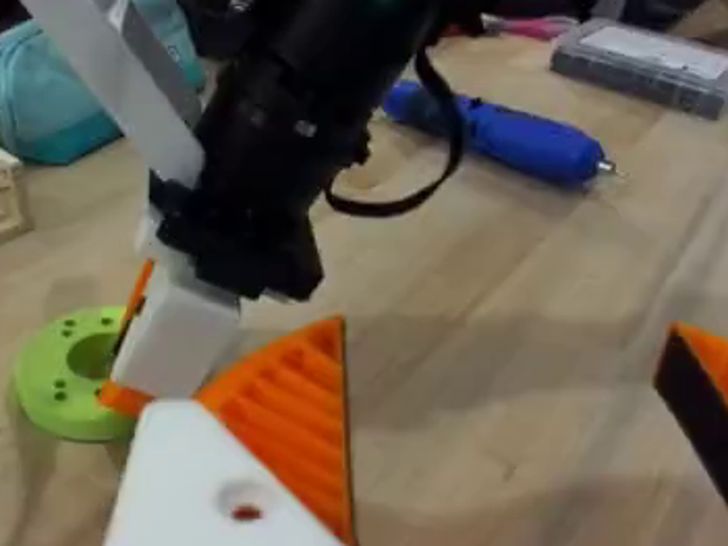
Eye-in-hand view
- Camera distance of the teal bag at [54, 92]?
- About 577 mm.
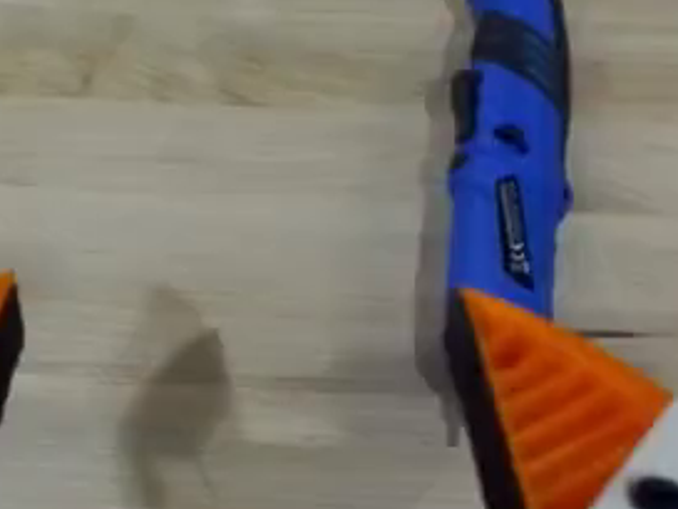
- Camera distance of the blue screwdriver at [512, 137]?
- About 421 mm.
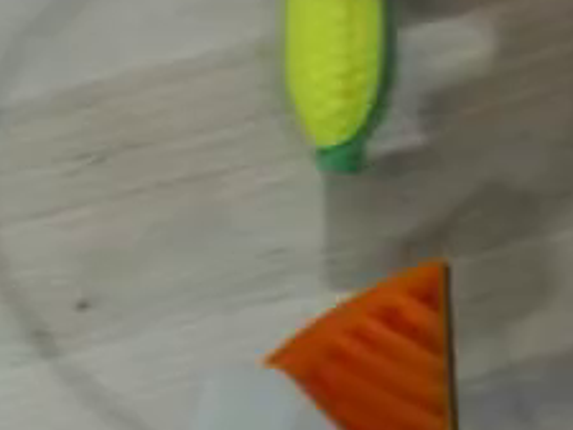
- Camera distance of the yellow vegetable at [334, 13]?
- About 292 mm.
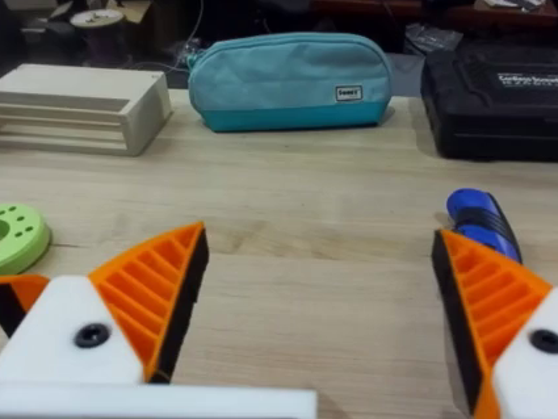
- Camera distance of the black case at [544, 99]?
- About 492 mm.
